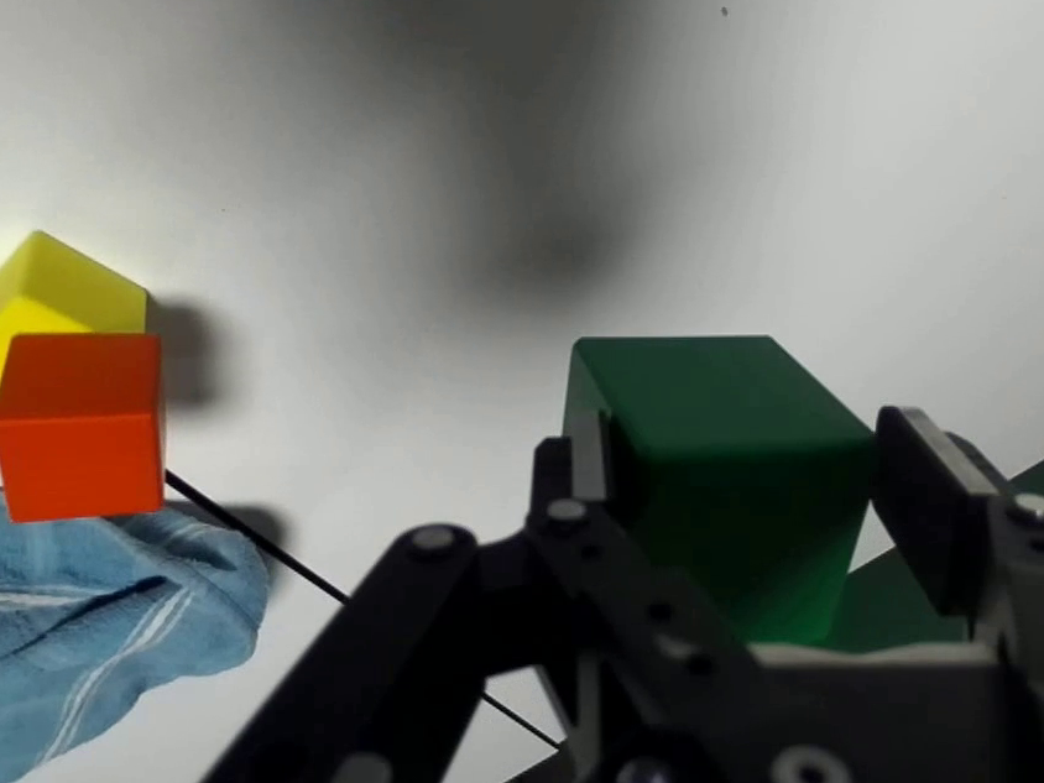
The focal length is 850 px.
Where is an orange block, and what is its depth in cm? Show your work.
Position in the image: (77, 408)
Edges: (75, 334), (80, 517)
Apparent span = √((80 − 75)² + (517 − 334)²) = 183 px
Real span ≈ 6.8 cm
Depth = focal length × real span ÷ apparent span = 850 × 6.8 ÷ 183 = 31.6 cm
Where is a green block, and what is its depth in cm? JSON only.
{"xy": [731, 513], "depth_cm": 15.9}
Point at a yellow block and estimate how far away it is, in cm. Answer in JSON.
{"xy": [50, 293], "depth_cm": 32.2}
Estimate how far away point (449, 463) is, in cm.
50.5
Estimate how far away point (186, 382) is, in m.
0.412
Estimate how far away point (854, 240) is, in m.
0.502
